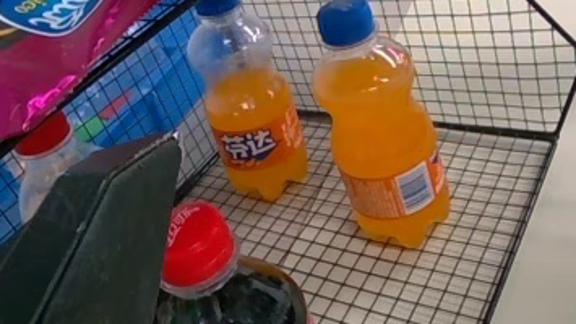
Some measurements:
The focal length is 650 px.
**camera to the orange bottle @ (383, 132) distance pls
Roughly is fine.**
roughly 34 centimeters

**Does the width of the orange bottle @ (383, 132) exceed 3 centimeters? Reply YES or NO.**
YES

